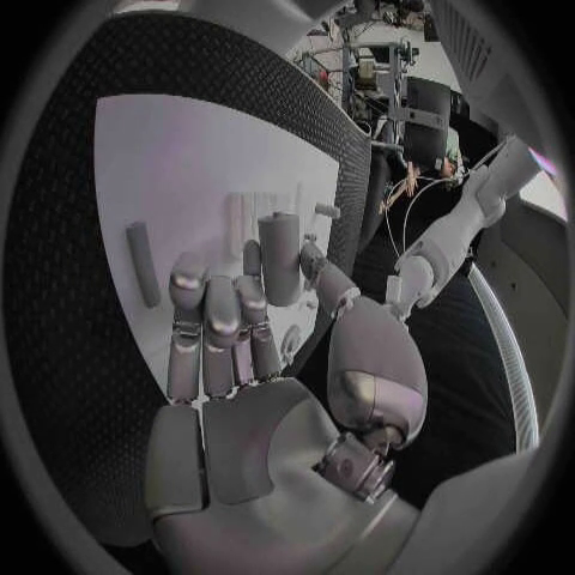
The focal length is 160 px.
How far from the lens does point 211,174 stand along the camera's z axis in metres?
0.116

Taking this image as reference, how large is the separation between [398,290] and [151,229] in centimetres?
36.6

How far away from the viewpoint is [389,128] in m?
0.757

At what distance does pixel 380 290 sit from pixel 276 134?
165.8cm

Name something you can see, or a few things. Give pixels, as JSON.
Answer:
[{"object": "grey peg", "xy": [278, 256]}]

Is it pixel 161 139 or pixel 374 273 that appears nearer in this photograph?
pixel 161 139

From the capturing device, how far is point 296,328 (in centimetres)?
33.5

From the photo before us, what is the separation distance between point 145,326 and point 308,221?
0.808 ft

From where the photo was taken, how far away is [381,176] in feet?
3.529

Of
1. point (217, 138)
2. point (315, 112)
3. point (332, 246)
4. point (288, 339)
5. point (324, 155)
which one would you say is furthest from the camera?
point (332, 246)

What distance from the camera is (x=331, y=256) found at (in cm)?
42.1

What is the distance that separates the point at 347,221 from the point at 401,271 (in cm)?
23.0

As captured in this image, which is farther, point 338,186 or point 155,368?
point 338,186

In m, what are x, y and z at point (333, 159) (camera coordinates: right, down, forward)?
(0.102, -0.203, 0.274)

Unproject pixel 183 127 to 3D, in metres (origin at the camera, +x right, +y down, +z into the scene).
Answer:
(-0.075, -0.096, 0.084)

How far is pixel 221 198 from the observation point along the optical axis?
13.0 cm

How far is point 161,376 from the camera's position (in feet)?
0.406

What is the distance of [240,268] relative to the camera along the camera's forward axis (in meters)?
0.176
